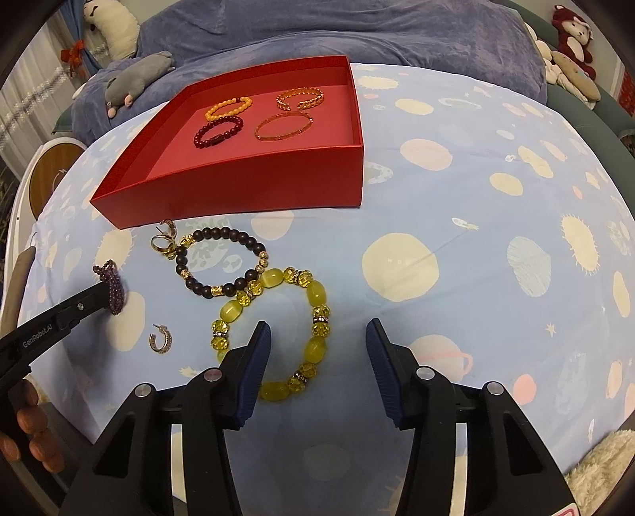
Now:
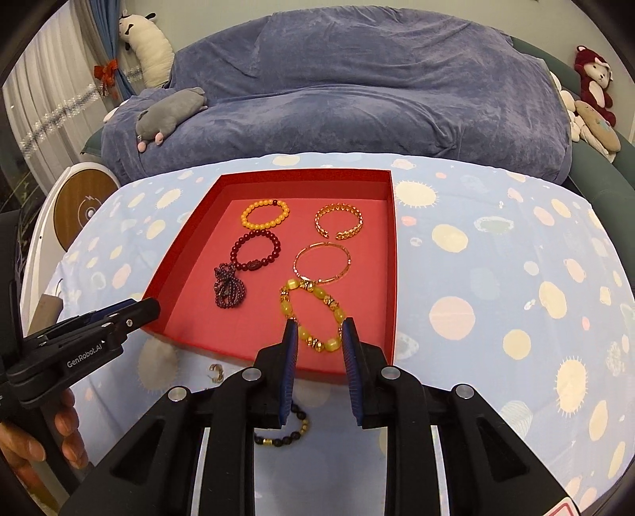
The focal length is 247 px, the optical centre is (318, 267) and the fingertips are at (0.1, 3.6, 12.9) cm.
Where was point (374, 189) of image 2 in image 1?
[334, 73]
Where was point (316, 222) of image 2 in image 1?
[278, 101]
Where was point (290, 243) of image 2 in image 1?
[252, 120]
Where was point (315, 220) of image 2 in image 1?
[277, 100]
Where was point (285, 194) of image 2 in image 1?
[248, 92]
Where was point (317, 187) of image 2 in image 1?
[278, 79]
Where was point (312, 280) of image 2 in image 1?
[274, 136]
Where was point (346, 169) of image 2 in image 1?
[304, 58]
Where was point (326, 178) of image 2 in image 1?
[287, 69]
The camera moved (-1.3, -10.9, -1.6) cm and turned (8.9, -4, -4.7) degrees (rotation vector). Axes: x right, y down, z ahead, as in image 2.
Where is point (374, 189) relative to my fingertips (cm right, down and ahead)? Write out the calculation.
Same point in image 1: (334, 73)
Lens distortion: too large to triangulate
Estimated depth: about 30.3 cm
Right of the camera: about 7.3 cm
Down from the camera: about -10.2 cm
Offset = (right, down, depth) - fingertips = (7.3, -10.2, 30.3) - (0.1, 3.6, 12.9) = (7.2, -13.8, 17.4) cm
Between the fingers? no
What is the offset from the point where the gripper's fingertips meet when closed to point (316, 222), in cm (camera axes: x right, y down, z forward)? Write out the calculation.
Same point in image 1: (278, 101)
Lens distortion: too large to triangulate
Estimated depth: about 29.2 cm
Right of the camera = (x - centre x) * depth / focal length = (316 - 318) * 29.2 / 247 = -0.2 cm
Down from the camera = (y - centre y) * depth / focal length = (222 - 267) * 29.2 / 247 = -5.3 cm
Offset = (right, down, depth) - fingertips = (-0.2, -5.3, 29.2) - (0.1, 3.6, 12.9) = (-0.3, -8.9, 16.3) cm
Between the fingers? no
